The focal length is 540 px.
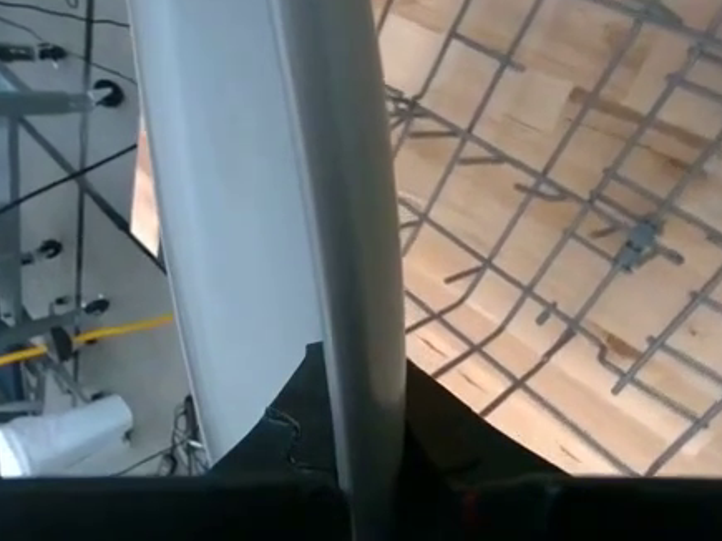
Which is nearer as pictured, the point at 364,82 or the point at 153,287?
the point at 364,82

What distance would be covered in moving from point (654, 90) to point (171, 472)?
9.063 feet

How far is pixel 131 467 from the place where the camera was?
292.0 centimetres

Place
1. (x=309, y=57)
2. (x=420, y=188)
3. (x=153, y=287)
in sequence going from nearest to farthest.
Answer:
(x=309, y=57) < (x=420, y=188) < (x=153, y=287)

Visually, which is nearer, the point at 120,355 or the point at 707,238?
the point at 707,238

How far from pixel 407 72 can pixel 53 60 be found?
2.704m

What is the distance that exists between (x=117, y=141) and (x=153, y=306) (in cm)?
74.7

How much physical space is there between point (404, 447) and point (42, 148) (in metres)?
3.223

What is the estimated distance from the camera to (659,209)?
0.341 m

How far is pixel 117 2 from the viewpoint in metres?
2.042

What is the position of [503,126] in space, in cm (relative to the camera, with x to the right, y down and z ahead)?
(9.9, -10.1, 39.1)

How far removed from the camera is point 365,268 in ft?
0.225

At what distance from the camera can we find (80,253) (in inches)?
108.30

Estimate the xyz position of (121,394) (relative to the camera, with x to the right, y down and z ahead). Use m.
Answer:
(-1.309, 0.677, 2.821)

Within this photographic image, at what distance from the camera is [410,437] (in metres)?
0.071

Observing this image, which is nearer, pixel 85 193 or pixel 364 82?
pixel 364 82

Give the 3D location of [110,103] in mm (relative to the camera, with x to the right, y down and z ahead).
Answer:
(-1066, -710, 2194)

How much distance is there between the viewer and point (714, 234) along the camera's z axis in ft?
1.072

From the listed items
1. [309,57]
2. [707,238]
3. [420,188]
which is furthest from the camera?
[420,188]

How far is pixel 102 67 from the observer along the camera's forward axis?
2.219 m

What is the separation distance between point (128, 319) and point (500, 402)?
2.472 m

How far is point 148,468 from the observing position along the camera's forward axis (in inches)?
109.26
